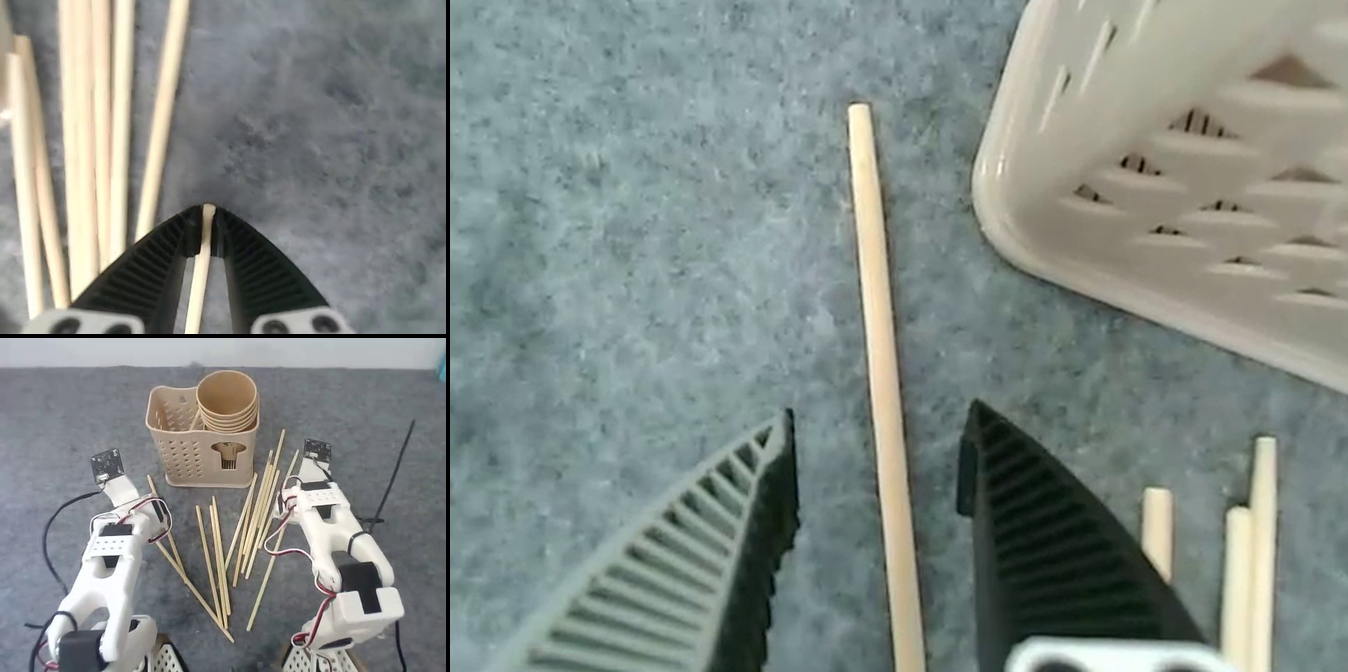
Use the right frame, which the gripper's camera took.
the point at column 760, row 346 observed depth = 15.4 centimetres.
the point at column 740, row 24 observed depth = 16.8 centimetres.
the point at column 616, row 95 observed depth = 15.8 centimetres.
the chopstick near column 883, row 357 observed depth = 15.7 centimetres.
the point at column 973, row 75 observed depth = 17.8 centimetres.
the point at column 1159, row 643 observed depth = 8.0 centimetres.
